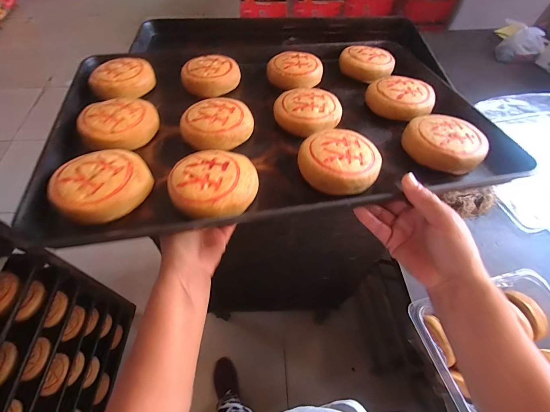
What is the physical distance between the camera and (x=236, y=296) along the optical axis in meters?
1.28

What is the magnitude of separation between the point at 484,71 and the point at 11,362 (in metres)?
2.01

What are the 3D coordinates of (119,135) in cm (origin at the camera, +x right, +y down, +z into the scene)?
(-20.5, -9.3, 36.1)

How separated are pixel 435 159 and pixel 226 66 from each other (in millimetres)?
354

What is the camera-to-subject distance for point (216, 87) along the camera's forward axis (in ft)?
1.51

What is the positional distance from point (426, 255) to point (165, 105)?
1.405ft

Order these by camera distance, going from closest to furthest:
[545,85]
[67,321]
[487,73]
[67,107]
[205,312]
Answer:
[205,312] → [67,107] → [67,321] → [545,85] → [487,73]

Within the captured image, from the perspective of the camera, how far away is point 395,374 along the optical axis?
1.04 meters

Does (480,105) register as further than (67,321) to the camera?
Yes

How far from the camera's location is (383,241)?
347mm

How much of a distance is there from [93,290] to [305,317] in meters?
0.89

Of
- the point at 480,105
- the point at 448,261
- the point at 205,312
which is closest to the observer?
the point at 448,261

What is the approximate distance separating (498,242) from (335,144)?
776mm

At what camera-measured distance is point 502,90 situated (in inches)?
52.16

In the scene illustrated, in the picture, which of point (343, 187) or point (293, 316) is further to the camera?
point (293, 316)

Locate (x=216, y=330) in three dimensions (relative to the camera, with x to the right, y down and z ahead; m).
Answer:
(-0.263, 0.554, 1.244)

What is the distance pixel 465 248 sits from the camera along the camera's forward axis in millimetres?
282

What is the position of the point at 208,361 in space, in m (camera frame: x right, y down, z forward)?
(-0.285, 0.665, 1.193)

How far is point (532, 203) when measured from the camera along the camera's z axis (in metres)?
1.28

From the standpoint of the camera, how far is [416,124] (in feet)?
1.30

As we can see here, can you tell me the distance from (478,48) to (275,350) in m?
1.70

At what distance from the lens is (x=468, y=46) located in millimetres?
1398

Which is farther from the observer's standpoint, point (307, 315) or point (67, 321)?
point (307, 315)
